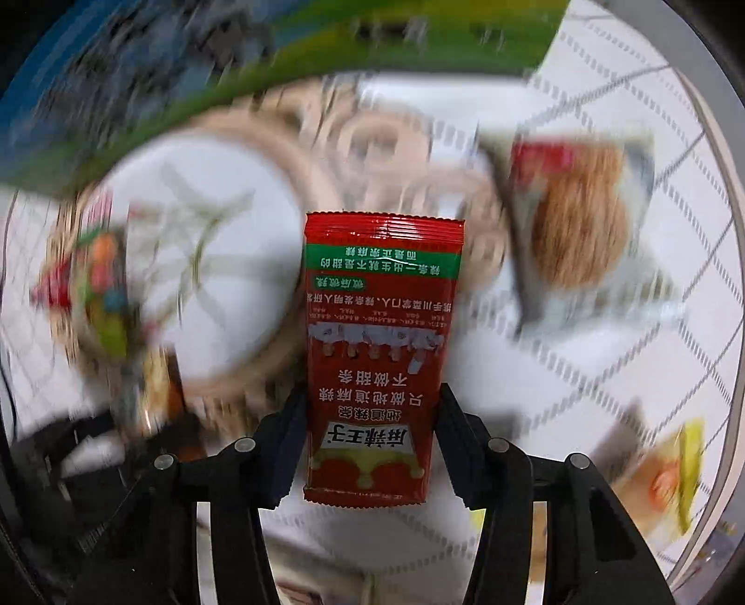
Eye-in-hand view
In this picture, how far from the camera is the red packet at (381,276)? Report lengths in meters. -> approximately 0.089 m
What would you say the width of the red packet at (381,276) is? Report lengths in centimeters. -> approximately 4.7 cm
